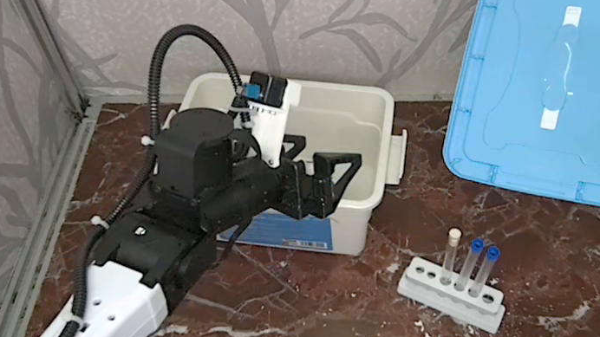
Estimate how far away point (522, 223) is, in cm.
107.0
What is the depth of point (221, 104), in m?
1.076
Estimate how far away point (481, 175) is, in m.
0.823
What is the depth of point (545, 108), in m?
0.814
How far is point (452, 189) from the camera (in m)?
1.117
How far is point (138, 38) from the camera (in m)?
1.180
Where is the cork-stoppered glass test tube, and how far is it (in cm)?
(456, 236), 86.4 cm
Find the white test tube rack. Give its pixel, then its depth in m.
(479, 304), 0.922 m
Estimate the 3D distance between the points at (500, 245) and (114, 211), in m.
0.660
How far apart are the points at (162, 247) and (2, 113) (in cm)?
67.3
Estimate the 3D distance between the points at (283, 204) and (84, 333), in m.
0.245
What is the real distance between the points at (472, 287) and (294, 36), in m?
0.565
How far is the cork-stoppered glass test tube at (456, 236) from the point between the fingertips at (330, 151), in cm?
23.4
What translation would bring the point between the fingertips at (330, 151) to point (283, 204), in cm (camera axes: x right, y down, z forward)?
-4.8, 5.7, -7.4
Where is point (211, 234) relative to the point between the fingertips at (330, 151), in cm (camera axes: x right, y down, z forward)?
-10.1, 7.6, -17.4
